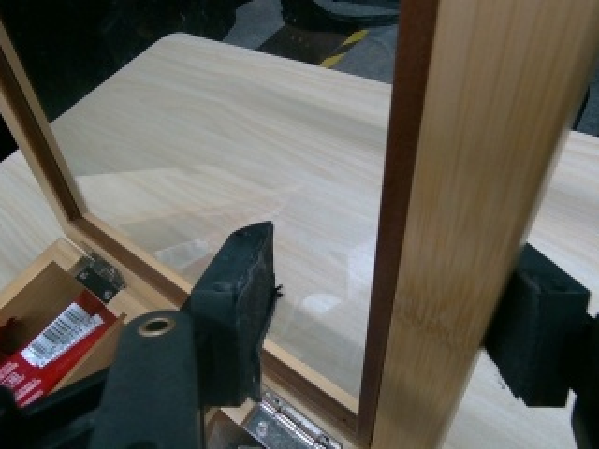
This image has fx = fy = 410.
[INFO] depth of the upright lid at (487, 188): 46 mm
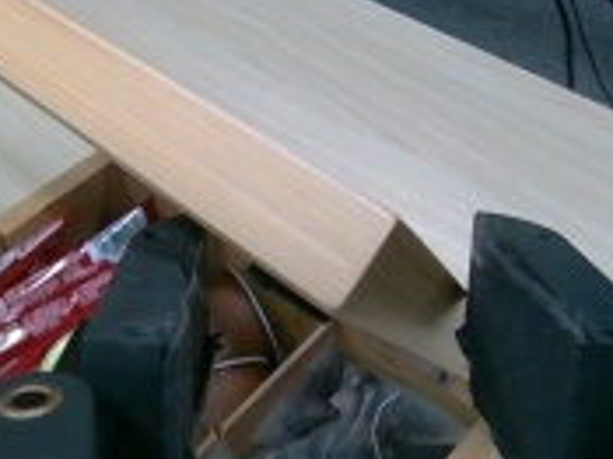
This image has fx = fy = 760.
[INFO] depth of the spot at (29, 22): 105 mm
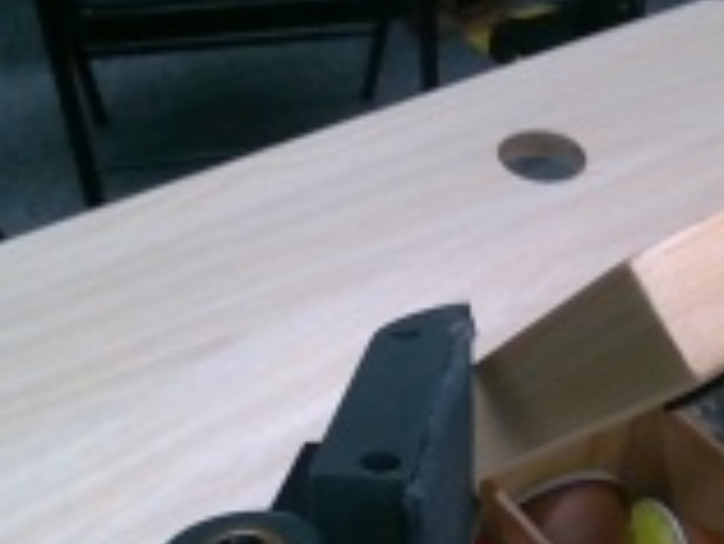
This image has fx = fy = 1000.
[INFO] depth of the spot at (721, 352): 80 mm
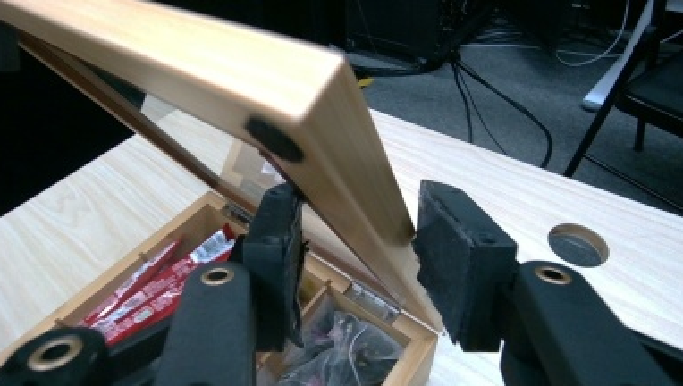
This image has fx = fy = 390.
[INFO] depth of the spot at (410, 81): 1730 mm
